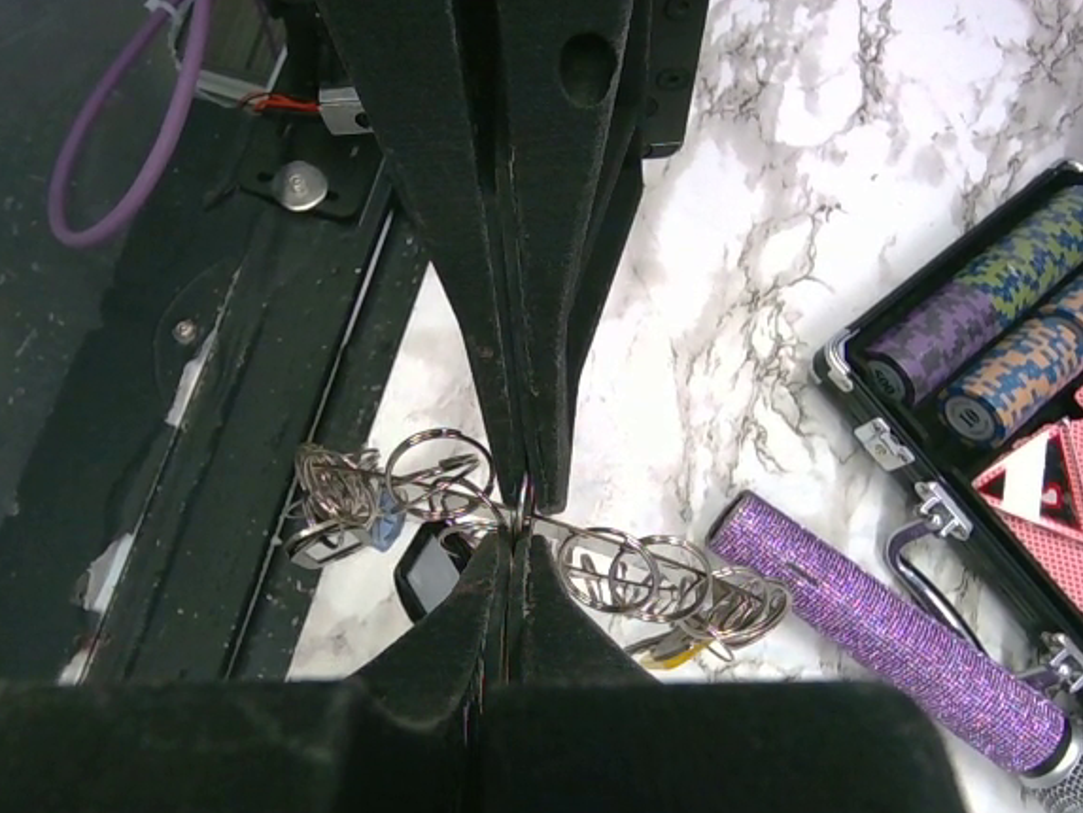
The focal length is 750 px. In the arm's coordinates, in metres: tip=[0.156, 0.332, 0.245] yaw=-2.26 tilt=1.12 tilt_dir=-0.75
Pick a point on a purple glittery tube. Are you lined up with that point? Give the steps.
Purple glittery tube: pixel (993, 711)
Going straight down, the gripper lands at: (483, 602)
Gap right in the picture ≈ 0.237 m
Gap up in the picture ≈ -0.055 m
Picture right, in the arm's axes = (cos(yaw), sin(yaw)) = (cos(-2.26), sin(-2.26)) = (-0.636, -0.772)
Picture up, in the arm's axes = (-sin(yaw), cos(yaw)) = (0.772, -0.636)
Move = gap right × picture right + gap up × picture up = 0.237 × (-0.636, -0.772) + (-0.055) × (0.772, -0.636) = (-0.193, -0.148) m
Goal = tip + move = (0.156, 0.332) + (-0.193, -0.148) = (-0.037, 0.184) m
Length of the move = √((-0.193)² + (-0.148)²) = 0.243 m
Lined up (within 0.02 m)? 0.243 ≥ 0.02, so no
